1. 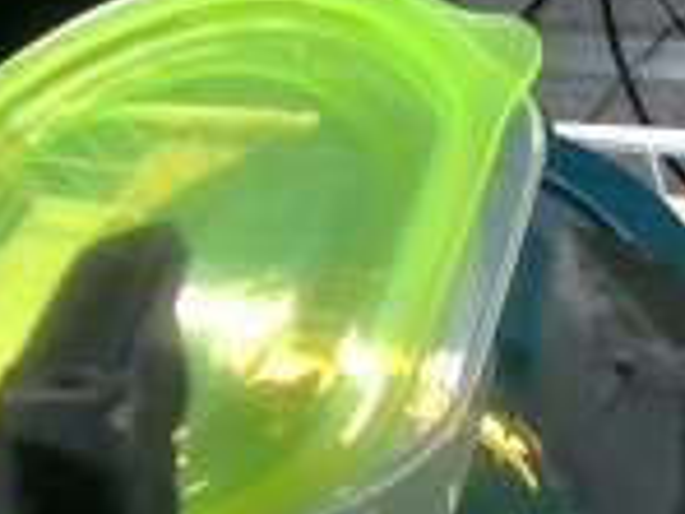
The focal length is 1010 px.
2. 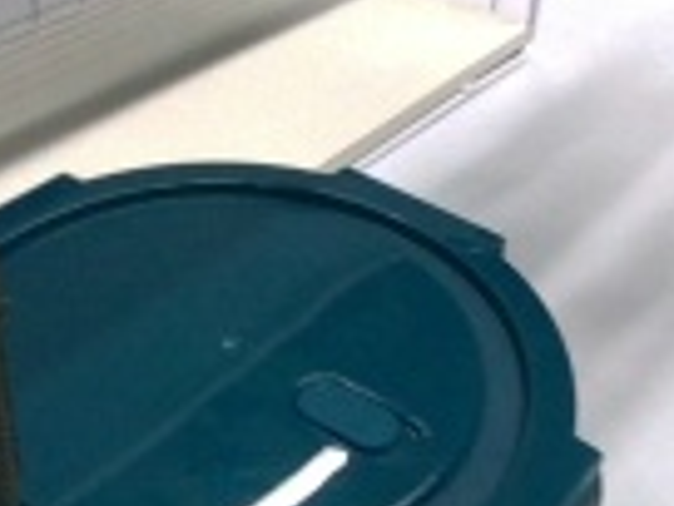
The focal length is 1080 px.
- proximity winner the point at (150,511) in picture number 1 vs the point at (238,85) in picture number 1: The point at (150,511) in picture number 1
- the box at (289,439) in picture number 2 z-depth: 209mm
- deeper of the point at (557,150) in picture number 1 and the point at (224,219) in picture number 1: The point at (557,150) in picture number 1
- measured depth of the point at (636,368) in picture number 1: 86mm
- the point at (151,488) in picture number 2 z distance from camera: 198mm
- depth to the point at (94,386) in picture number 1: 75mm
